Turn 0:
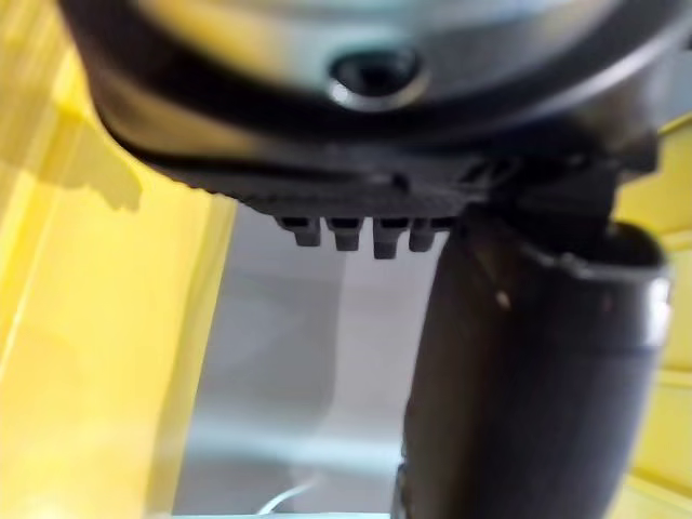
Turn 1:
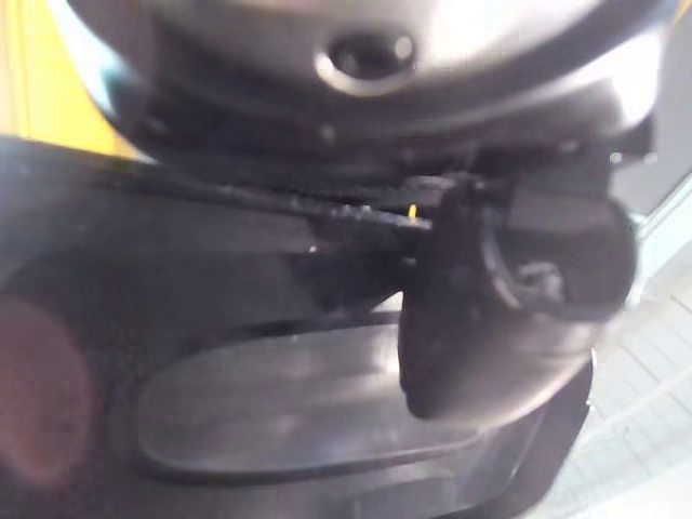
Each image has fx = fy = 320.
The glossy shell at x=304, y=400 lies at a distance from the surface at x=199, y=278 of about 4.6 centimeters.
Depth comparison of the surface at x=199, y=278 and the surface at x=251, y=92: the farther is the surface at x=199, y=278.
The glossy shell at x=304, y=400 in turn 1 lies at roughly 9.5 centimeters from the camera.
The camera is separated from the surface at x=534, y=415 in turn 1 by 15.4 centimeters.
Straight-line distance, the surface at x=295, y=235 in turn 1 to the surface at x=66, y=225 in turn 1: 4.5 centimeters.
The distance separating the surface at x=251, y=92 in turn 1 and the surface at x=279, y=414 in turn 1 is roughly 8.2 centimeters.
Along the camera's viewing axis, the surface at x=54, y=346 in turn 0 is 12.5 centimeters out.
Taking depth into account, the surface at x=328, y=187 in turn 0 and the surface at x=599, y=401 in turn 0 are 5.4 centimeters apart.
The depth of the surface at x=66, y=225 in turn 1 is 6.1 centimeters.
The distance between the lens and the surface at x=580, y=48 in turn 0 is 4.0 centimeters.
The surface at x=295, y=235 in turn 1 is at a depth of 8.2 centimeters.
